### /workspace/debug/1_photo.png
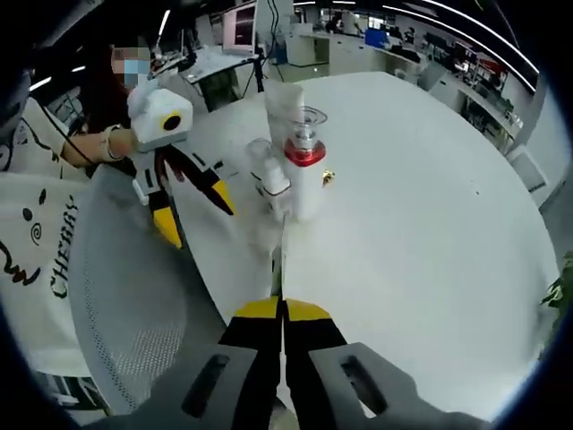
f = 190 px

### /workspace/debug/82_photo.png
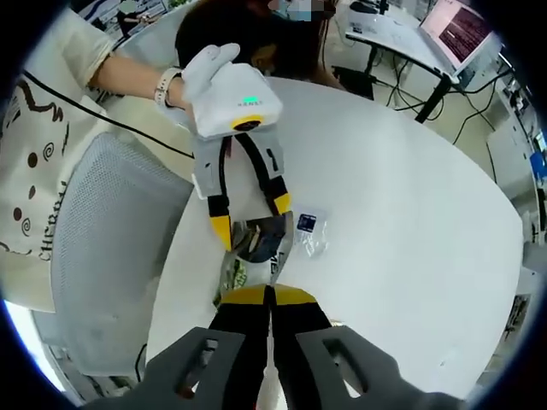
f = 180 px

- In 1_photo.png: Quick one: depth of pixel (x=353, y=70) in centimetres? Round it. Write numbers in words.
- one hundred ninety-four centimetres
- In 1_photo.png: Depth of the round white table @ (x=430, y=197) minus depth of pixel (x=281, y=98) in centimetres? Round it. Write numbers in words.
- twelve centimetres
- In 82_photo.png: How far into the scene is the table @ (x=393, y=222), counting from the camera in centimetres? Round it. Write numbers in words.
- twenty-two centimetres
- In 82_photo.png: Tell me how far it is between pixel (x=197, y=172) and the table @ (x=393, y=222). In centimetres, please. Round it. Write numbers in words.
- twenty-seven centimetres
